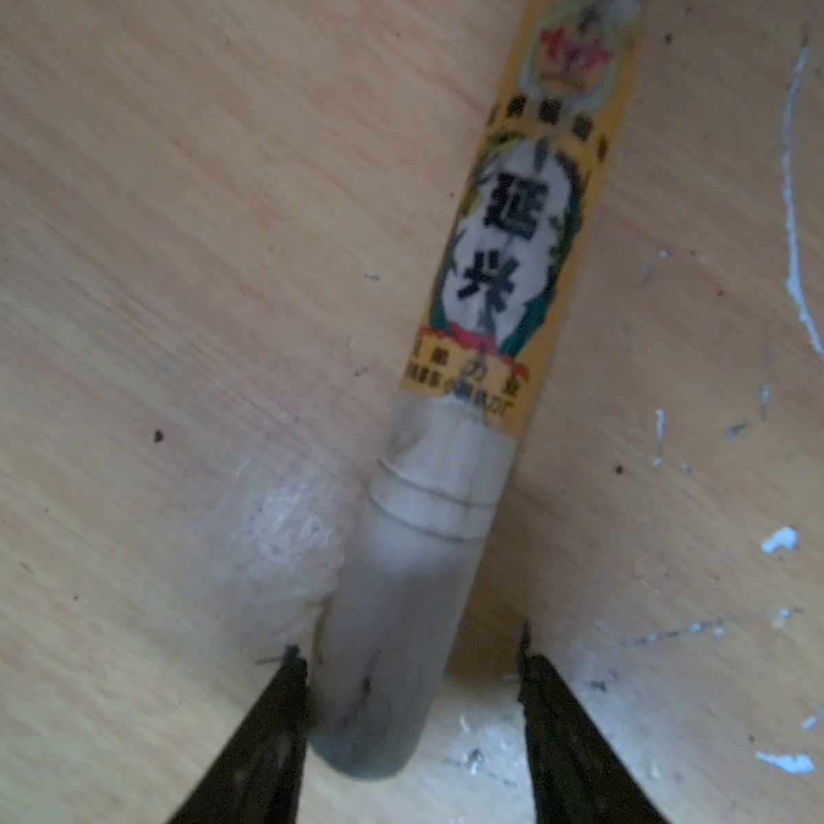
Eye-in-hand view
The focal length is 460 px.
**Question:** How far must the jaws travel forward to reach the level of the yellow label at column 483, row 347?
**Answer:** 1.3 centimetres

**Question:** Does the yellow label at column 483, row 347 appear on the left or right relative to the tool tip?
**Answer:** Right

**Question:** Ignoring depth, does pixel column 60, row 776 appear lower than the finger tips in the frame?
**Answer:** Yes

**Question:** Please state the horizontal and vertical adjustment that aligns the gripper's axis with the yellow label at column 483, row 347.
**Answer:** 1.3 centimetres right, 6.2 centimetres up

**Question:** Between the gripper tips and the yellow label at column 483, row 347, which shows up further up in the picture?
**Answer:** The yellow label at column 483, row 347

